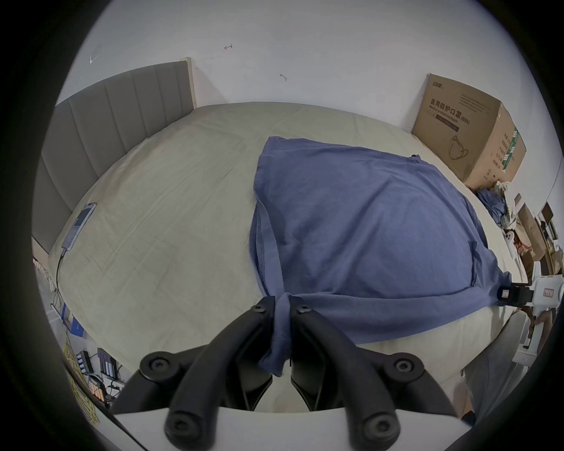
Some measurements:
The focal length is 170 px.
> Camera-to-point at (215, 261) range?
It's 18.8 cm away.
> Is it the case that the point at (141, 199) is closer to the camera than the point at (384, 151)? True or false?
True
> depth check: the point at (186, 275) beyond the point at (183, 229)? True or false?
False
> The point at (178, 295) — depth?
That's 15.6 cm.
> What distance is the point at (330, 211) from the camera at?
Maybe 24.6 cm.
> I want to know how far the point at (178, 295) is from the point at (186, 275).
Around 2.7 cm.
